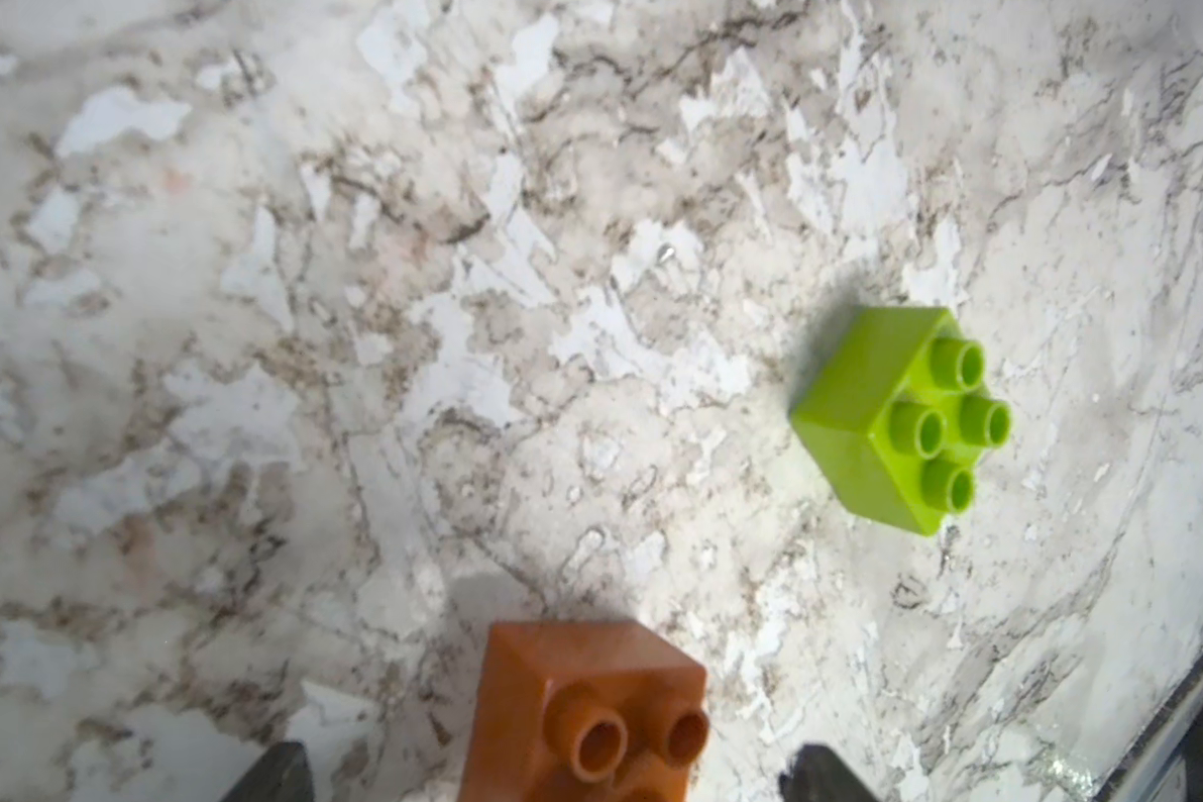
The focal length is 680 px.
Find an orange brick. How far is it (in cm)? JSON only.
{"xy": [591, 725], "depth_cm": 9.4}
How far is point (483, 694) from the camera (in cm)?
11.1
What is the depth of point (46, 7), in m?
0.08
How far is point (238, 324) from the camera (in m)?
0.09
